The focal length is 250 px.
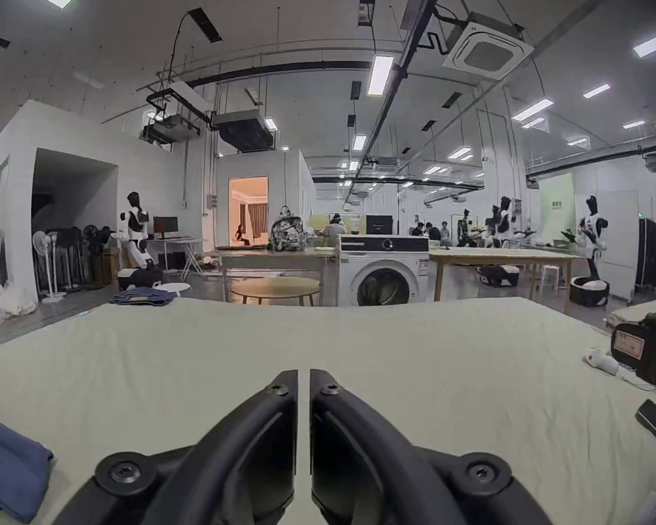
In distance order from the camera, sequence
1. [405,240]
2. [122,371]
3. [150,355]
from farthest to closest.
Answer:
[405,240], [150,355], [122,371]

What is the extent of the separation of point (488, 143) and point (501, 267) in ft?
13.56

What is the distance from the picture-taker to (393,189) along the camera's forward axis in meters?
8.08

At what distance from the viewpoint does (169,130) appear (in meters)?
4.44

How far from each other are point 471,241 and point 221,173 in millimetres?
7208

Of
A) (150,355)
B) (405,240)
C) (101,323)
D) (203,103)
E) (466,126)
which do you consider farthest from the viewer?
(466,126)

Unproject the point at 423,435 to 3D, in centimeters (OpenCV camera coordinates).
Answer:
(16.2, 27.8, 32.2)

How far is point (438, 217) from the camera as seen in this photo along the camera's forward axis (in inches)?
308.66

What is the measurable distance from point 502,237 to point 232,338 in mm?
4635

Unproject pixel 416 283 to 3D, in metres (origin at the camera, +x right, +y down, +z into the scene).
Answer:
(0.579, 0.137, 1.567)

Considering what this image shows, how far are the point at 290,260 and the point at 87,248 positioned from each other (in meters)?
4.37

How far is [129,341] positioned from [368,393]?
0.65 metres

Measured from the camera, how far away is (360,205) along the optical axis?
826.6 centimetres

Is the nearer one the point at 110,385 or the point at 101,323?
the point at 110,385

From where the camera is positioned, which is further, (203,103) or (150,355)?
(203,103)

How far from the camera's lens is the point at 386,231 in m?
8.15

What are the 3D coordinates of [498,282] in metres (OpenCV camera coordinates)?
(2.985, 0.338, 3.707)

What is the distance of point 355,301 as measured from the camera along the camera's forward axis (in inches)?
62.38

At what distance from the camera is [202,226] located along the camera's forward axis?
5.65m

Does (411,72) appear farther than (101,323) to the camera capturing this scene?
Yes

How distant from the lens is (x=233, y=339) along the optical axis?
2.165 ft

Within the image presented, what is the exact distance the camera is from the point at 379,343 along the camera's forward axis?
2.231ft

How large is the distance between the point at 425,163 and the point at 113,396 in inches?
373.94
